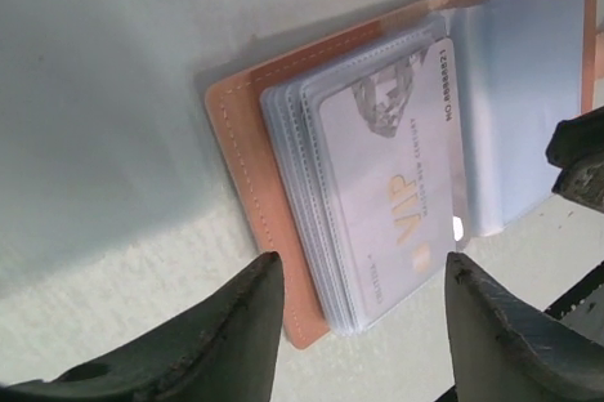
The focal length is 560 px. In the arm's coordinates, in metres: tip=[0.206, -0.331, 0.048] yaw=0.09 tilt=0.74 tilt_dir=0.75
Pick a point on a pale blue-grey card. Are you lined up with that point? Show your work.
Pale blue-grey card: at (393, 191)
Spot straight below the gripper: (308, 224)
Gap right in the image ~ 0.031 m
Gap up in the image ~ 0.004 m
Image right, in the arm's axes = (cos(yaw), sin(yaw)) = (cos(0.09), sin(0.09)) = (0.996, 0.090)
Image up, in the arm's axes = (-sin(yaw), cos(yaw)) = (-0.090, 0.996)
Move = gap right * image right + gap up * image up = 0.031 * (0.996, 0.090) + 0.004 * (-0.090, 0.996) = (0.031, 0.007) m
New position = tip + move = (0.206, -0.331) + (0.031, 0.007) = (0.237, -0.324) m
Length of the move = sqrt(0.031**2 + 0.007**2) = 0.032 m
Lined up (within 0.02 m)? 0.032 >= 0.02, so no
